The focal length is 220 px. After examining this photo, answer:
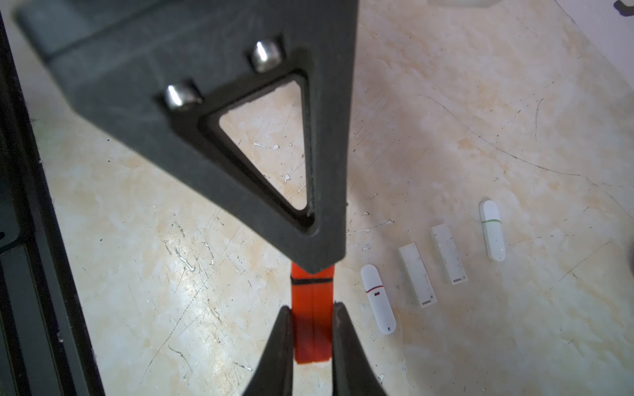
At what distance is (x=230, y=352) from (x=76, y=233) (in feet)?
0.599

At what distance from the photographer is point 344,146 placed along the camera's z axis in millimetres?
65

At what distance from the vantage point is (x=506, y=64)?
30.1 centimetres

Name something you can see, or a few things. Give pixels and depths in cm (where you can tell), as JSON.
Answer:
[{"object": "orange usb drive", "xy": [312, 329], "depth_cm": 9.1}, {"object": "red band", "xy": [374, 288]}, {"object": "green band", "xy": [491, 220]}]

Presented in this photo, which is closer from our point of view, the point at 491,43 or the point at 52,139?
the point at 52,139

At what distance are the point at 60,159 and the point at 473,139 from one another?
0.461m

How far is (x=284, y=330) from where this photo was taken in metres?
0.081

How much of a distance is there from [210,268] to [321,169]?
19.5cm

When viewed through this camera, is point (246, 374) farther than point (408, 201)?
No

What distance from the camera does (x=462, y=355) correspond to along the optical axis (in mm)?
214

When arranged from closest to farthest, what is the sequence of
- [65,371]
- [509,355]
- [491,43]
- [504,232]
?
[65,371]
[509,355]
[504,232]
[491,43]

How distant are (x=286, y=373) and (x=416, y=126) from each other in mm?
273

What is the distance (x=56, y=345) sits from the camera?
0.192 metres

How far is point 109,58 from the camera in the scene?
0.142 ft

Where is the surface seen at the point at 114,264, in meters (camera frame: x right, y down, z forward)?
(-0.185, 0.065, 0.210)

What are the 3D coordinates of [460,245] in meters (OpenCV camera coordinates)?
(0.163, 0.055, 0.240)

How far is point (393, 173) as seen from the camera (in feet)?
0.829

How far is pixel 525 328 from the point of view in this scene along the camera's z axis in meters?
0.224
